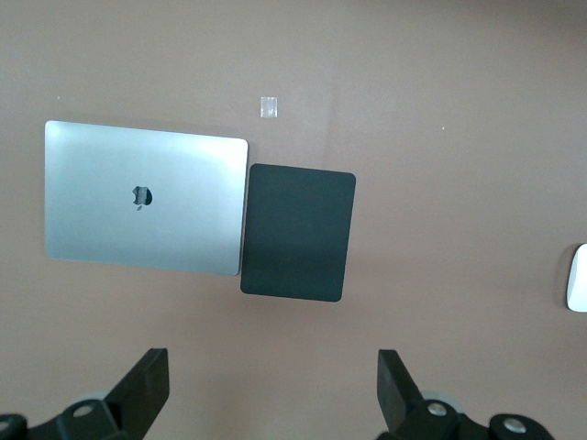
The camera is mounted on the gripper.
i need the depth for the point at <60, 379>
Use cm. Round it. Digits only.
59
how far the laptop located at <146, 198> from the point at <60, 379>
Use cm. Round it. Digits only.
35
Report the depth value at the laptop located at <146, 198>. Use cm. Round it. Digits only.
54
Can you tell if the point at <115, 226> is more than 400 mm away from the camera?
yep
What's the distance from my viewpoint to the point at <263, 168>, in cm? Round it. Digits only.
54
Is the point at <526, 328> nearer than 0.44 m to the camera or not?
nope
